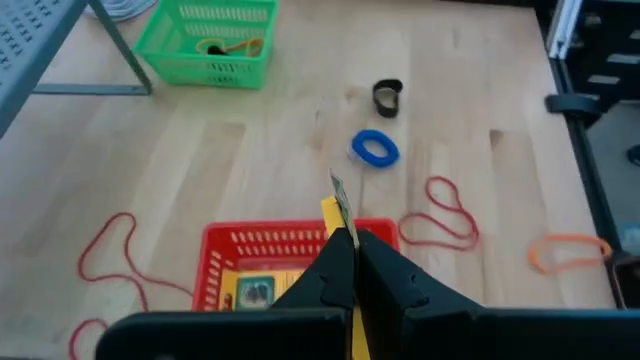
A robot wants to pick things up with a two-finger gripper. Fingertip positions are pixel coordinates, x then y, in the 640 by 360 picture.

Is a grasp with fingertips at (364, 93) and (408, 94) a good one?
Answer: Yes

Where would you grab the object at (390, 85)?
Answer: [[363, 100], [409, 102]]

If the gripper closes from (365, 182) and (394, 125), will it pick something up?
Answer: Yes

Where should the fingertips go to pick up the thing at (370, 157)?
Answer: [[346, 170], [400, 132]]

